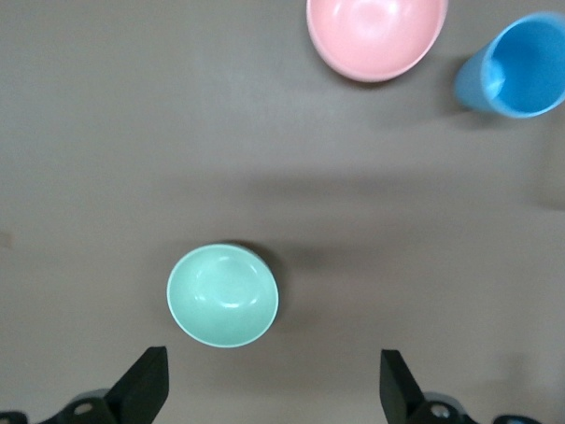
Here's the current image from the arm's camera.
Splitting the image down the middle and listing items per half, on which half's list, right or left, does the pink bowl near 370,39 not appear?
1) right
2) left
2

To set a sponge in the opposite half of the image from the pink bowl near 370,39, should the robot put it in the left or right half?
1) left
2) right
1

